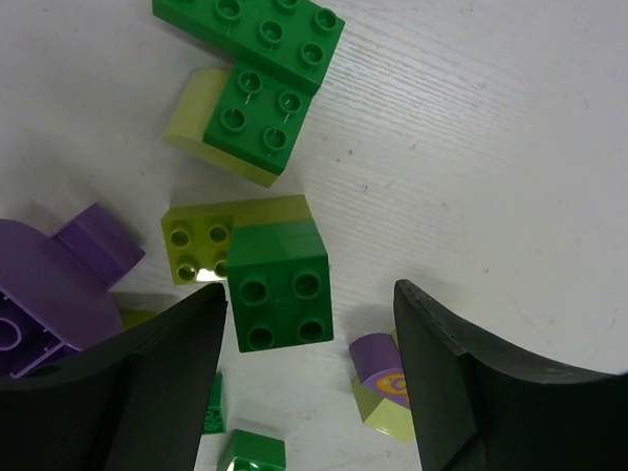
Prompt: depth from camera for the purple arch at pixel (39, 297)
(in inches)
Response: 5.6 in

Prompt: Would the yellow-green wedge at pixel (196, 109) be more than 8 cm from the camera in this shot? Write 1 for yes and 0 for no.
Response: 1

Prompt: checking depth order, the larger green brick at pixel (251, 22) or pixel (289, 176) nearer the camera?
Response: the larger green brick at pixel (251, 22)

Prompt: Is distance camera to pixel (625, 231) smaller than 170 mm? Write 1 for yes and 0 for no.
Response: 0

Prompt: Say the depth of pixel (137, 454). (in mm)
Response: 81 mm

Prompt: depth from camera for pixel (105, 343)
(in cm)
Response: 9.3 cm

